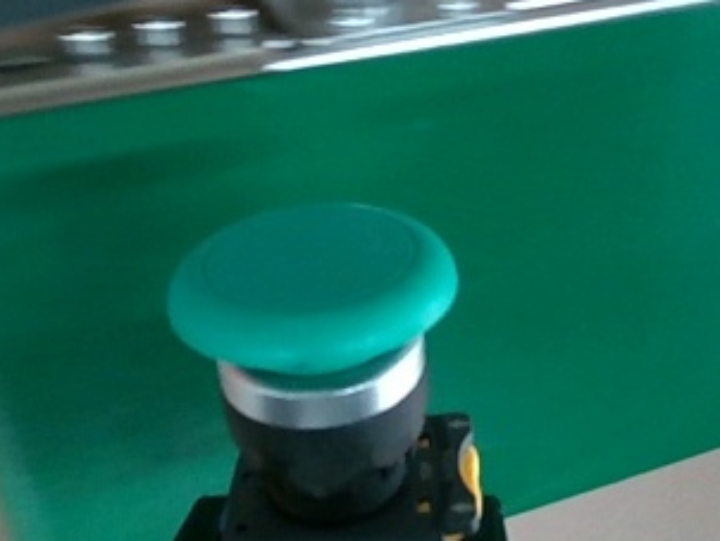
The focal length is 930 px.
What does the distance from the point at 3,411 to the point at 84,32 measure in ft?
0.282

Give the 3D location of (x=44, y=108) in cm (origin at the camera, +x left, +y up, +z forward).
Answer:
(6.0, 3.1, 17.8)

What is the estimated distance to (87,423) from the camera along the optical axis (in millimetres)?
218

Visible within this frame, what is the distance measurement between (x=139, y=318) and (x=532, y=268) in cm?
9.6

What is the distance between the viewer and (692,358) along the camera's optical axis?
0.265m

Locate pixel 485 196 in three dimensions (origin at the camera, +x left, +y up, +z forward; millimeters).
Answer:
(-30, 18, 217)

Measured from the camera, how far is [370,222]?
0.134 metres

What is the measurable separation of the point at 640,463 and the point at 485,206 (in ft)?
0.360

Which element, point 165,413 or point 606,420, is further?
point 606,420

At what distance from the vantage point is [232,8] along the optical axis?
0.637 ft

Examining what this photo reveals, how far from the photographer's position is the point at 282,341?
114 millimetres

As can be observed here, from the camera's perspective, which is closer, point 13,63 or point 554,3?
point 13,63

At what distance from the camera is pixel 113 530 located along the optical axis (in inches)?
9.26

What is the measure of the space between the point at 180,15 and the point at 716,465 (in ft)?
1.104

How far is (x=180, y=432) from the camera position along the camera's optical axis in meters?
0.226

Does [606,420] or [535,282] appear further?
[606,420]

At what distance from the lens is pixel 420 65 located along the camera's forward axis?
195 mm

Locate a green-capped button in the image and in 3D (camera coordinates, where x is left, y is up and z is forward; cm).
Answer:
(315,308), at (0.5, -0.5, 11.7)
